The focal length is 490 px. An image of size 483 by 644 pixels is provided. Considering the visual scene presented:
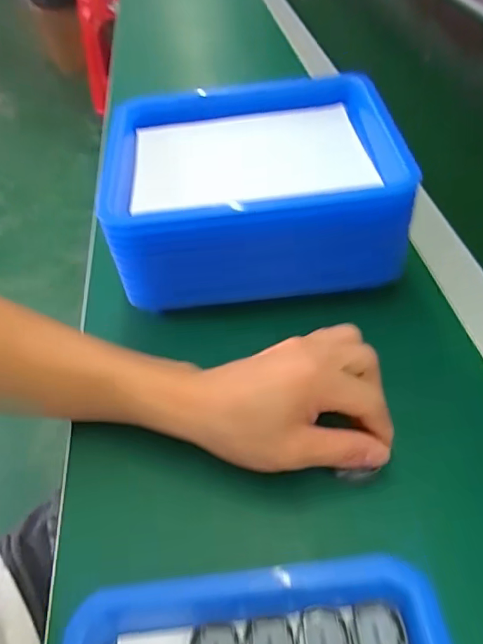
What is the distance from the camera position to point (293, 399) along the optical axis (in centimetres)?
26.6

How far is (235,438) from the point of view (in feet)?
0.89

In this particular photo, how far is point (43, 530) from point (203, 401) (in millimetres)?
208

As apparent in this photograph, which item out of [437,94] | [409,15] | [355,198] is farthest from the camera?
[437,94]

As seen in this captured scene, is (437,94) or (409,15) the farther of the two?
(437,94)

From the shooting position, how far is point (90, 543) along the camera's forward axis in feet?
0.96

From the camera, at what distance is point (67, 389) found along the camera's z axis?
12.17 inches

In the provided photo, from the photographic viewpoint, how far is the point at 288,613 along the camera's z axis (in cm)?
24.2

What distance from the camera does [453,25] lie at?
138.4cm

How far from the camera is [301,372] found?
0.27 metres

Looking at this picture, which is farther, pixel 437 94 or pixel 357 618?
pixel 437 94

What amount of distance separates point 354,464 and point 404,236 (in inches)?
6.45

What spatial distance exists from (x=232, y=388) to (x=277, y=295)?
0.399 feet

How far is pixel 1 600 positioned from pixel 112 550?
0.413ft

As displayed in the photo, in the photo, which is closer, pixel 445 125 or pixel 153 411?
pixel 153 411

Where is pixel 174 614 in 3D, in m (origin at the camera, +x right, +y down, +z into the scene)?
(-0.033, 0.144, 0.243)

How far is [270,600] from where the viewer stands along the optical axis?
240 mm

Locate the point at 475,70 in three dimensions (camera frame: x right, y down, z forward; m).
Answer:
(0.721, -0.775, 1.523)

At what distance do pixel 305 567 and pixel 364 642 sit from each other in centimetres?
4.1

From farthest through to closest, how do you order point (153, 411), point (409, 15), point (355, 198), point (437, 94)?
1. point (437, 94)
2. point (409, 15)
3. point (355, 198)
4. point (153, 411)

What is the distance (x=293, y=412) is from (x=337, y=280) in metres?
0.14

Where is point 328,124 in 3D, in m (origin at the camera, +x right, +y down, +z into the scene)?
(0.079, -0.179, 0.448)

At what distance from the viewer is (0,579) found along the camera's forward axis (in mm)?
362
